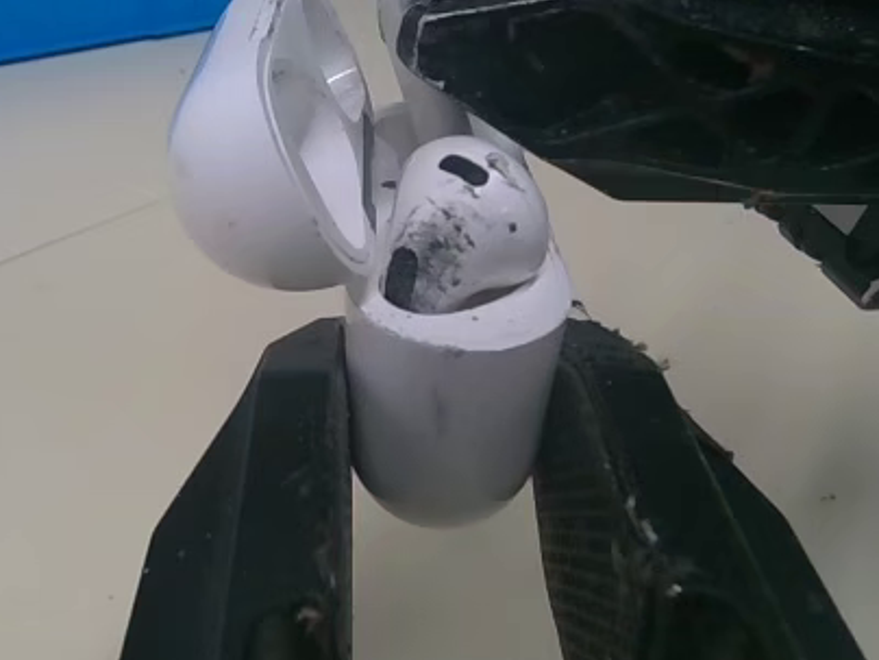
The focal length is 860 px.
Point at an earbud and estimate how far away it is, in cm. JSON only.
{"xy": [471, 231], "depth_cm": 7.0}
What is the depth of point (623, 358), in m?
0.08
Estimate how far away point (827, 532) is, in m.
0.22
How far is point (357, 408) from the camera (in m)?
0.08
